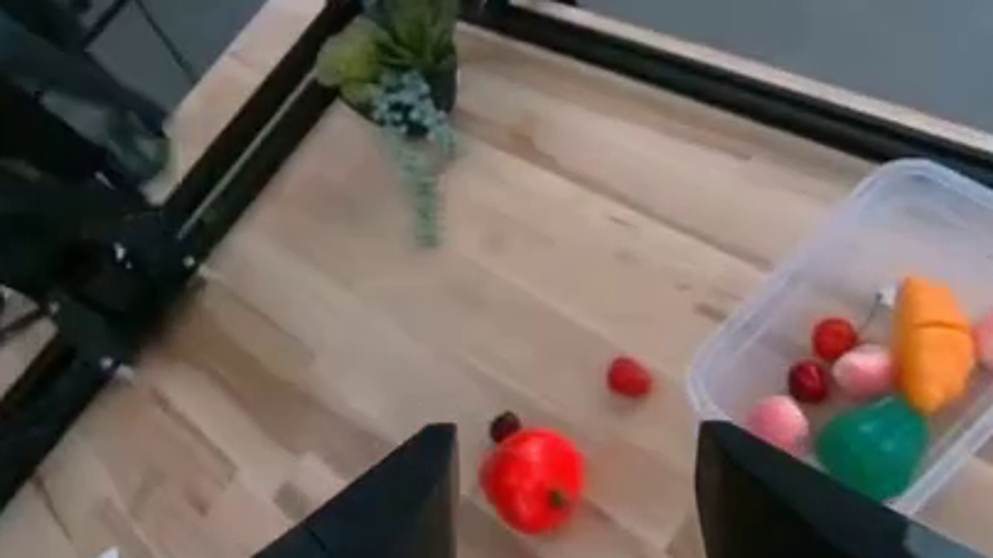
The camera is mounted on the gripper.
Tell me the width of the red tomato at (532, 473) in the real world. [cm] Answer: 5.7 cm
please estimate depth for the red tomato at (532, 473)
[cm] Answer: 44.6 cm
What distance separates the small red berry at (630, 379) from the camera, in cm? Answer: 48.1 cm
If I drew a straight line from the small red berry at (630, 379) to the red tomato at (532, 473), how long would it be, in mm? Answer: 85 mm
